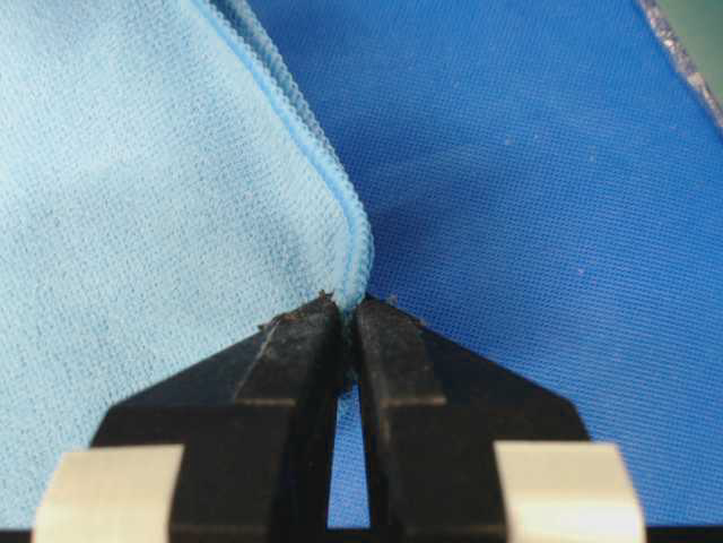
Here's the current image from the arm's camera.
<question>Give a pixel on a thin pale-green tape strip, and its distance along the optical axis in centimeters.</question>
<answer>I don't see the thin pale-green tape strip anywhere in the frame.</answer>
